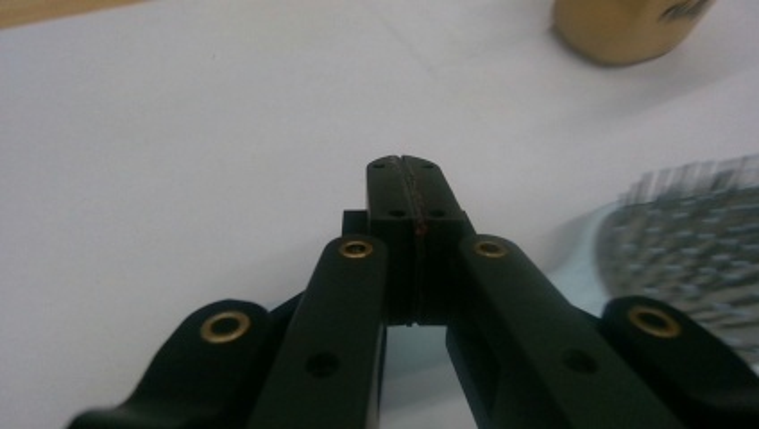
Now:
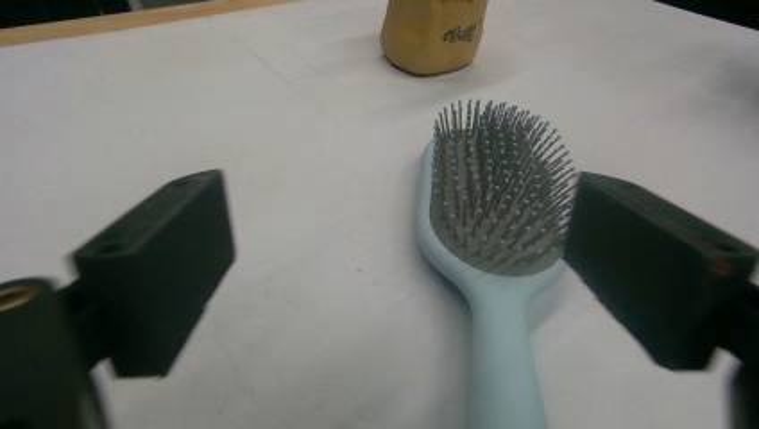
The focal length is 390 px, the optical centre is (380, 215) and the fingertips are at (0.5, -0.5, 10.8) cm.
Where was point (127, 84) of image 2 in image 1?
[241, 67]
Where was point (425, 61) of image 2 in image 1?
[623, 47]
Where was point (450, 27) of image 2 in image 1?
[676, 2]
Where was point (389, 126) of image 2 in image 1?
[572, 148]
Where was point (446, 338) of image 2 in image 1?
out of view
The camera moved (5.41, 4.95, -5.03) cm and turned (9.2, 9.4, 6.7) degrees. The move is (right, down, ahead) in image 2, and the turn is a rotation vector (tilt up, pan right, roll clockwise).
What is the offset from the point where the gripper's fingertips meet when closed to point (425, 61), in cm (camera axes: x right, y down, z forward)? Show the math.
In image 1: (623, 47)
Lens distortion: small
Corrected for the turn = (623, 47) rotated by (-9.2, -9.4, -6.7) degrees = (517, 107)
Parallax in x = 517 - 425 = 92 px
Pixels from centre = 517 - 380 = 137 px
Depth = (focal length · move right - pixels from centre · move ahead) / parallax = (390 · 5.41 - 137 · (-5.03)) / 92 = (2109.9 - (-689.11)) / 92 = 2799.01 / 92 = 30.4 cm
Right of the camera = (x - centre x) · depth / focal length = (425 - 380) · 30.4 / 390 = 3.5 cm
Down from the camera = (y - centre y) · depth / focal length = (61 - 215) · 30.4 / 390 = -12.0 cm
From the fingertips = (right, down, depth) - fingertips = (3.5, -12.0, 30.4) - (0.5, -0.5, 10.8) = (3.0, -11.5, 19.6) cm
Would the fingertips close on that exact spot? no
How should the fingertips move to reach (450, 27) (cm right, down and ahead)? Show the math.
In image 1: (676, 2)
Lens distortion: small
Corrected for the turn = (676, 2) rotated by (-9.2, -9.4, -6.7) degrees = (551, 69)
Parallax in x = 551 - 450 = 101 px
Pixels from centre = 551 - 380 = 171 px
Depth = (focal length · move right - pixels from centre · move ahead) / parallax = (390 · 5.41 - 171 · (-5.03)) / 101 = (2109.9 - (-860.13)) / 101 = 2970.03 / 101 = 29.4 cm
Right of the camera = (x - centre x) · depth / focal length = (450 - 380) · 29.4 / 390 = 5.3 cm
Down from the camera = (y - centre y) · depth / focal length = (27 - 215) · 29.4 / 390 = -14.2 cm
From the fingertips = (right, down, depth) - fingertips = (5.3, -14.2, 29.4) - (0.5, -0.5, 10.8) = (4.8, -13.7, 18.6) cm
Would the fingertips close on that exact spot? no
